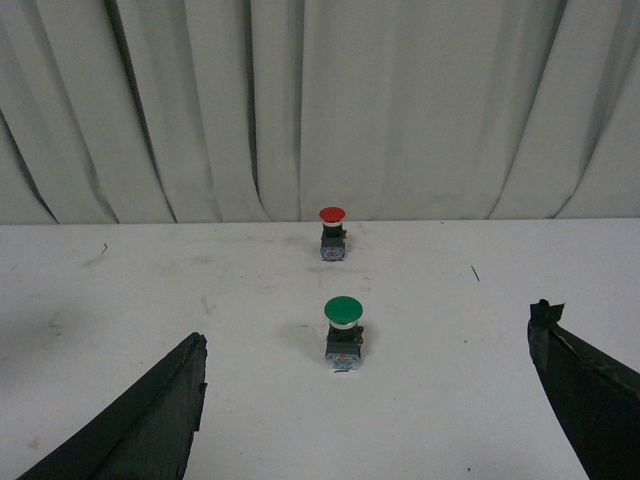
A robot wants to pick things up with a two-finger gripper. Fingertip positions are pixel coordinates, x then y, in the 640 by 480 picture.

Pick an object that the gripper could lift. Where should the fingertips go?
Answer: [[313, 230], [351, 230]]

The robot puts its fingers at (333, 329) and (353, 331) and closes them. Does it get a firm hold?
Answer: No

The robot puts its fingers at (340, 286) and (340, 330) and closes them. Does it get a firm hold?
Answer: No

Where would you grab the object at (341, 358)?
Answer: [[314, 329], [372, 332]]

